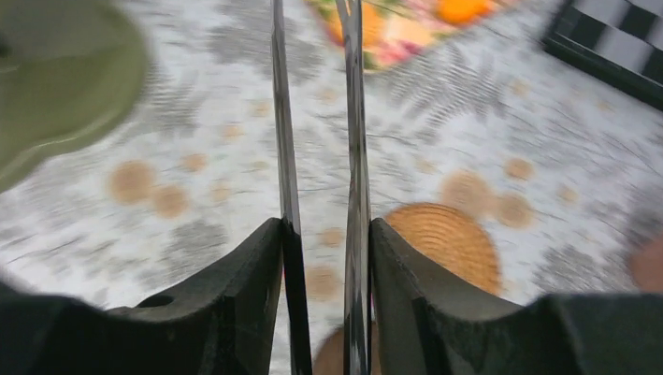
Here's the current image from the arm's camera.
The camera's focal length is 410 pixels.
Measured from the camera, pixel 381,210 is 34.3 cm away.
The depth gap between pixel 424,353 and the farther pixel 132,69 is 30.9 cm.
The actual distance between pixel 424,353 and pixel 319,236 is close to 27.5 cm.
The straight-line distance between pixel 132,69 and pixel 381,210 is 26.5 cm.
